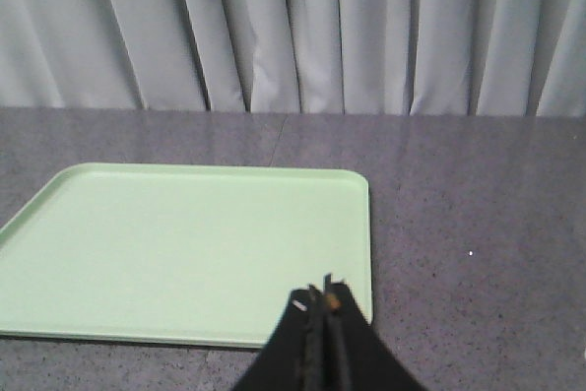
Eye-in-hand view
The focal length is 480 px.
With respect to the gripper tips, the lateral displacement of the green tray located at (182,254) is 13.2 centimeters left.
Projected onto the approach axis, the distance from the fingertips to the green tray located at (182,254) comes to 32.4 centimeters.
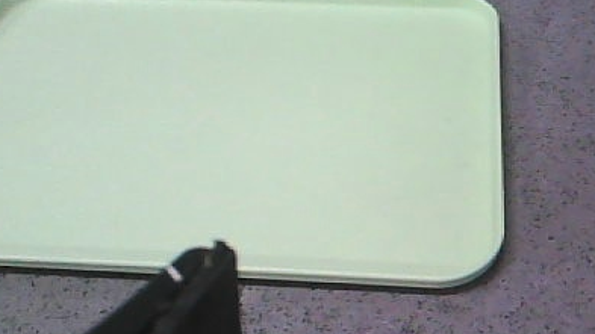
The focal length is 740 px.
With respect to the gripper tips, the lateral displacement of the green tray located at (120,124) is 18.3 centimeters left.
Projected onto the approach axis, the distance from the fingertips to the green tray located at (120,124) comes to 32.4 centimeters.
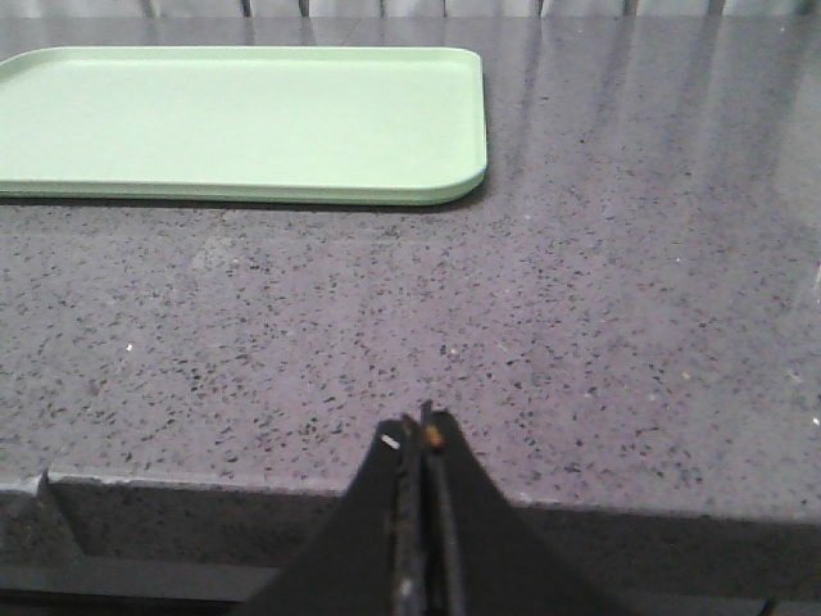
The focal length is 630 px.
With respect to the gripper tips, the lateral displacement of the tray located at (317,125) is 6.2 centimeters left.
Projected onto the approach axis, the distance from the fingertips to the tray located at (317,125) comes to 31.8 centimeters.
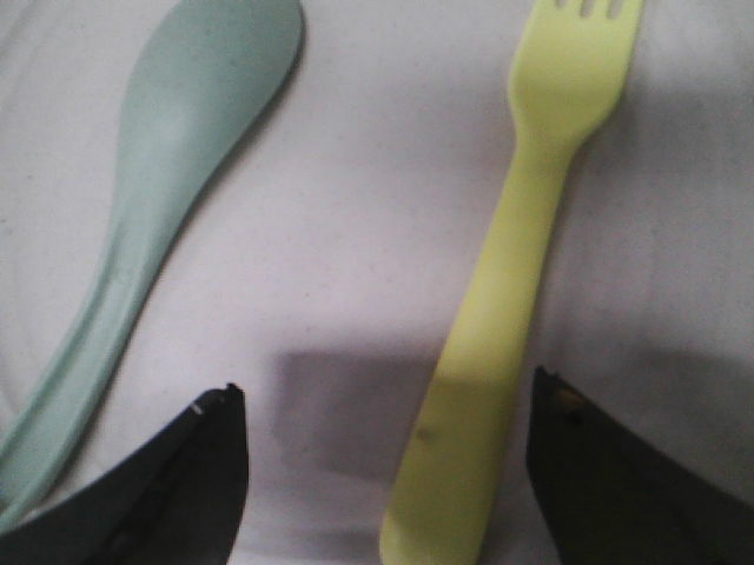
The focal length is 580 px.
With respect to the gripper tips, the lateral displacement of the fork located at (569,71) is 4.1 centimeters right.
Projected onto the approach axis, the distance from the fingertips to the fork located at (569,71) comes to 4.3 centimeters.
